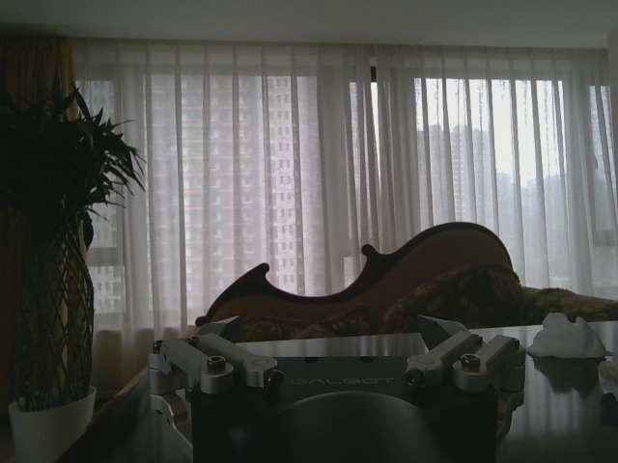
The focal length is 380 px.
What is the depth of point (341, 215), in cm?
257.1
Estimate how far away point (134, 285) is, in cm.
242.4
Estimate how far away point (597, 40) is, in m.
2.500
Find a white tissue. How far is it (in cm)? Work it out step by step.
Position in the image: (565, 339)
Opposite edges: (565, 316), (565, 358)
Apparent size = 358 - 316 = 42 px
Physical size ~ 6.2 cm
Depth = focal length * physical size / apparent size = 380 * 6.2 / 42 = 56.1 cm
